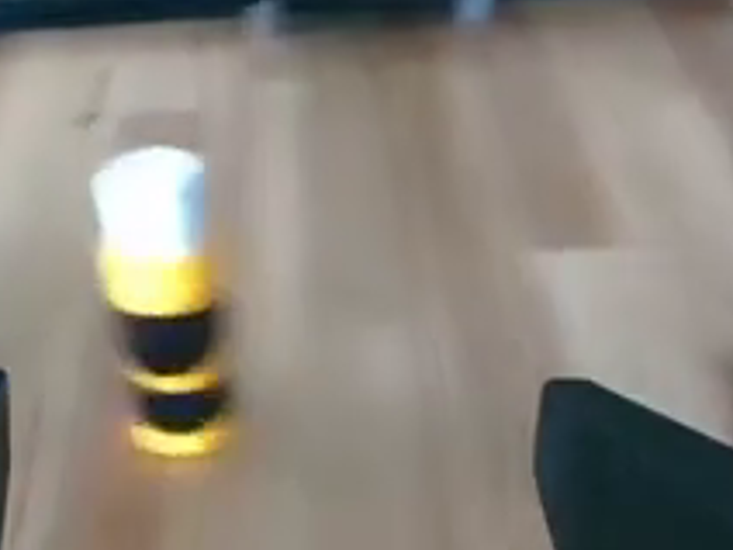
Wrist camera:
Which one is closer up, the surface at column 257, row 140 or the surface at column 209, row 458?
The surface at column 209, row 458.
Which one is closer up, the surface at column 696, row 77 or the surface at column 302, row 392?
The surface at column 302, row 392.
Which one is closer up, the surface at column 350, row 50 or the surface at column 627, row 306?
The surface at column 627, row 306.
Estimate how far the surface at column 627, row 306 lies from the surface at column 350, row 50 in the physical scene. Use inches. A rough figure will do.
8 in.
